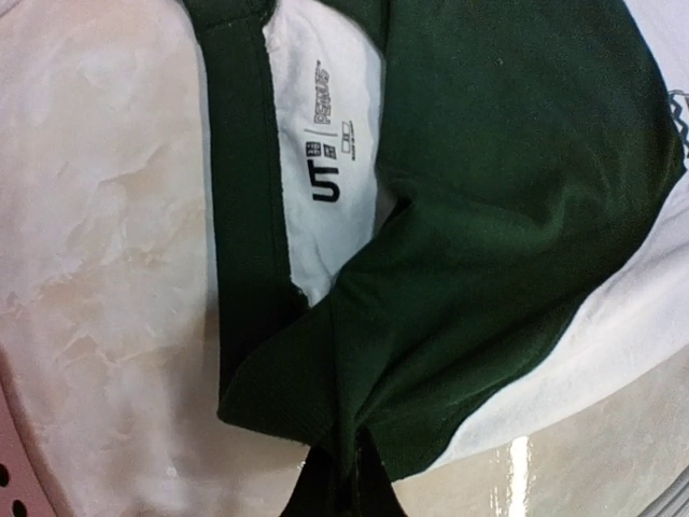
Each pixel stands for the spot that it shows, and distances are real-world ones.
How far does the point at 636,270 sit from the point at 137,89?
246 millimetres

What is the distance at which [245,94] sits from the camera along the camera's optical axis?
116mm

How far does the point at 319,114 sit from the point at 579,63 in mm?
160

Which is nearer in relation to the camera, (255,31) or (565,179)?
(255,31)

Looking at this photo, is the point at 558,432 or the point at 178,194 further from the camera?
the point at 558,432

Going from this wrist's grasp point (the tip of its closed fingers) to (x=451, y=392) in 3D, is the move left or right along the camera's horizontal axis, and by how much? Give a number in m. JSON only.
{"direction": "right", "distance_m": 0.040}

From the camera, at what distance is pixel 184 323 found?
4.36 inches

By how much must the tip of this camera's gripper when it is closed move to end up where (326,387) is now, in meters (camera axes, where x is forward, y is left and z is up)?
(0.014, 0.005, 0.012)

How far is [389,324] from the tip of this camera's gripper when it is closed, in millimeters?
46

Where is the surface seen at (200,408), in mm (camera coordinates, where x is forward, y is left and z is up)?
(110, 48, -53)

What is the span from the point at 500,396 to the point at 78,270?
0.168 metres

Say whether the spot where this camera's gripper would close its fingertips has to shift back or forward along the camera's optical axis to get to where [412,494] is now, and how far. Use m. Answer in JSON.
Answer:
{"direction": "back", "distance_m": 0.033}

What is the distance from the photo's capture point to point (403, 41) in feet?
0.446

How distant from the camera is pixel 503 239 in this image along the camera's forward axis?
0.435 feet

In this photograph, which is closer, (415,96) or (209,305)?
(209,305)

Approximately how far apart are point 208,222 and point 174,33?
77 millimetres

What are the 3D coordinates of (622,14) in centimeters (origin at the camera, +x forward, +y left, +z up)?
(17.0, -20.2, 17.1)

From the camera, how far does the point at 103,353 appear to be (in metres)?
0.104

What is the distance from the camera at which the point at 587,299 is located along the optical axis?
143mm

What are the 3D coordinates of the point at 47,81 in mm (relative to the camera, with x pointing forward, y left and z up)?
(102, 117, 68)

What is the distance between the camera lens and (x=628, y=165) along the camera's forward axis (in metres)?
0.159

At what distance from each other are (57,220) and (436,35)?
171 millimetres

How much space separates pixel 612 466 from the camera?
149 mm

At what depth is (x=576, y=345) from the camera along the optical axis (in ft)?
0.468

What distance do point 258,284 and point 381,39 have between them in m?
0.110
